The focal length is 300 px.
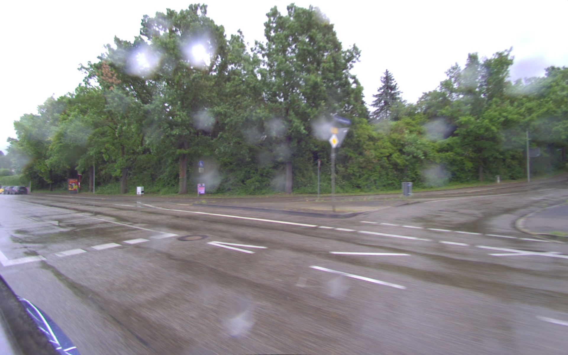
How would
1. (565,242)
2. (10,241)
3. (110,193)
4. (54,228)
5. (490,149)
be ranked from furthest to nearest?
(110,193) → (490,149) → (54,228) → (10,241) → (565,242)

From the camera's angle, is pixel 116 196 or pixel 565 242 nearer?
pixel 565 242

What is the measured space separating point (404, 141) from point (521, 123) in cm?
1045

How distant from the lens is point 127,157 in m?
37.6

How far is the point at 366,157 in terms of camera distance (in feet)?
88.4

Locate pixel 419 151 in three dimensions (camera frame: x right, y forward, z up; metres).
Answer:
(12.25, 25.95, 2.09)

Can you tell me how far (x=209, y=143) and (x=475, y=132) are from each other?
988 inches

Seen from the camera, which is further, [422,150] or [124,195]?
[124,195]

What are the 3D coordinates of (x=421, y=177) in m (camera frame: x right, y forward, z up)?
(13.72, 28.54, -0.11)

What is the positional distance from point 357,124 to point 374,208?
14849 mm

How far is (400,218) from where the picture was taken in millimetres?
10940

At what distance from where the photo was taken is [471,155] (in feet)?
96.5

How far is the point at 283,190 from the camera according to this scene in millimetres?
26754

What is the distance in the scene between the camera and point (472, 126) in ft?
91.9

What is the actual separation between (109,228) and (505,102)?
3621 cm

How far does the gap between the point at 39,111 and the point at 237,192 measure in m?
38.3

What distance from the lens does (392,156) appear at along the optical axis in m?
29.1

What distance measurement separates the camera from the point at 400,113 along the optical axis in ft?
139

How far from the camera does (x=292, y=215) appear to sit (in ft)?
39.4

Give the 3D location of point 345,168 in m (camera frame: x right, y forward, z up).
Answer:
(6.26, 27.80, 0.74)

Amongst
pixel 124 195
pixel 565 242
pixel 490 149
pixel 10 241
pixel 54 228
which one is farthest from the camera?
pixel 124 195

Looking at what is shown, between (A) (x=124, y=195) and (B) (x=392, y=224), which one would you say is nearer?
(B) (x=392, y=224)

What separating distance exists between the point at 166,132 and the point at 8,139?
41772mm
